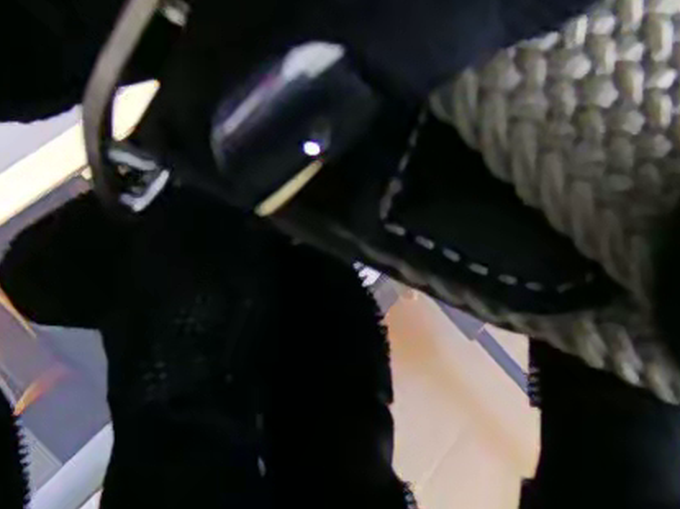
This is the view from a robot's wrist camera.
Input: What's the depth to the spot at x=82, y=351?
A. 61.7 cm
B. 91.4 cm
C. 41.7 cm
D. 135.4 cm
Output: C. 41.7 cm
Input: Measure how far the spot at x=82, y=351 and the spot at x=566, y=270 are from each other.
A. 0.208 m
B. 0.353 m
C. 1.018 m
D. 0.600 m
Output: B. 0.353 m
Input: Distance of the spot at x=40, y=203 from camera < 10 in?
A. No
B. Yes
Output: A. No
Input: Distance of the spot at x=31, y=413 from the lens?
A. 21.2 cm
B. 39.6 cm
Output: B. 39.6 cm
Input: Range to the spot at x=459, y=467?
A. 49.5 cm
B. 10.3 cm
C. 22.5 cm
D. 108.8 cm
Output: A. 49.5 cm
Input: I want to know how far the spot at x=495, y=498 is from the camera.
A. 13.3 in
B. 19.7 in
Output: B. 19.7 in
